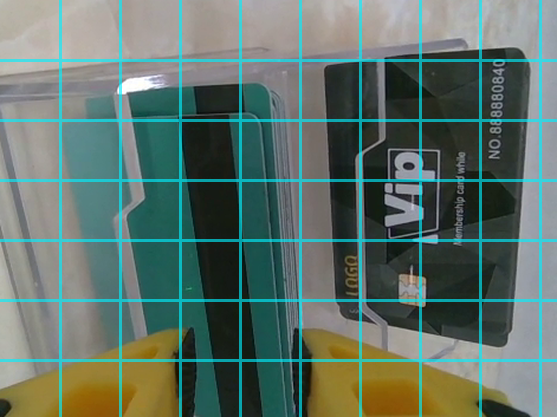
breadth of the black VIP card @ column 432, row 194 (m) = 0.05
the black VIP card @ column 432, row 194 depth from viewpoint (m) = 0.14
